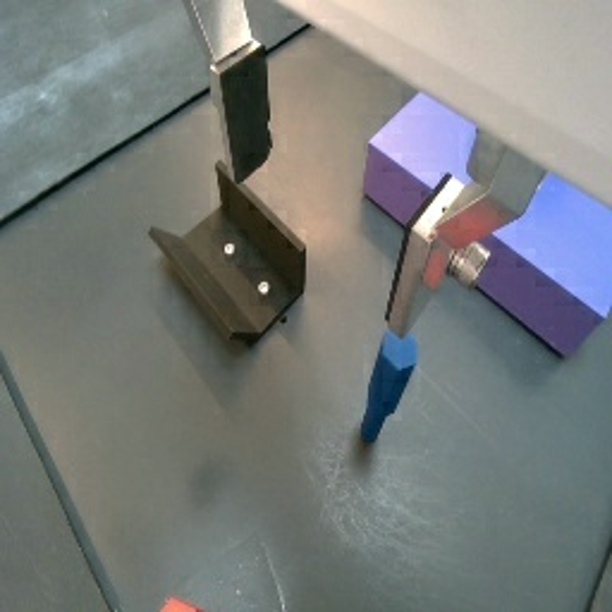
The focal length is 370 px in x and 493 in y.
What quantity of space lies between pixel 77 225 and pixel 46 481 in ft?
0.69

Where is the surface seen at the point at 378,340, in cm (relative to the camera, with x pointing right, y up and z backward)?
(7.2, -2.4, -33.7)

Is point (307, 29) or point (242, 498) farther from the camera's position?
point (307, 29)

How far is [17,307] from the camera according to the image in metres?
0.35

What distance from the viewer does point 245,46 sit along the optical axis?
144mm

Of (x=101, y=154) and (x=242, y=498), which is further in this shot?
(x=101, y=154)

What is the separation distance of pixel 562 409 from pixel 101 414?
38.4 centimetres

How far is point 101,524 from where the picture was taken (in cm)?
26.9

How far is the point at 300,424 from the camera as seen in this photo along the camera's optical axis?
303 mm

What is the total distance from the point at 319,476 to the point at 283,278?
0.467 ft

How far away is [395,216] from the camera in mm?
396

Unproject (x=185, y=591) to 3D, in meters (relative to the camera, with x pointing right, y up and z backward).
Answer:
(-0.077, -0.146, -0.251)

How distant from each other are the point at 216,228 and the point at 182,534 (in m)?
0.22

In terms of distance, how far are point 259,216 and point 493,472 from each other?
0.25 meters

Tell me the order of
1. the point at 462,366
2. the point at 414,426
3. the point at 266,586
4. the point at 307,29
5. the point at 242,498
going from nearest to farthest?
the point at 266,586, the point at 242,498, the point at 414,426, the point at 462,366, the point at 307,29

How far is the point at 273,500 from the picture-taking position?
0.28m

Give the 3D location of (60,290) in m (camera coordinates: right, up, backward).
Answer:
(-0.231, 0.011, -0.359)

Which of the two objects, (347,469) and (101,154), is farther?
(101,154)

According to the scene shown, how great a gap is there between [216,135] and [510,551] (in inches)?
17.09

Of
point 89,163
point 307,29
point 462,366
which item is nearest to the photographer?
point 462,366

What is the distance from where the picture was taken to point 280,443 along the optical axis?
0.971 feet

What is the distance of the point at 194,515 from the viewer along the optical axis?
0.27 meters

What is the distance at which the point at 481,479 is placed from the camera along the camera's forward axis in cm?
28.5
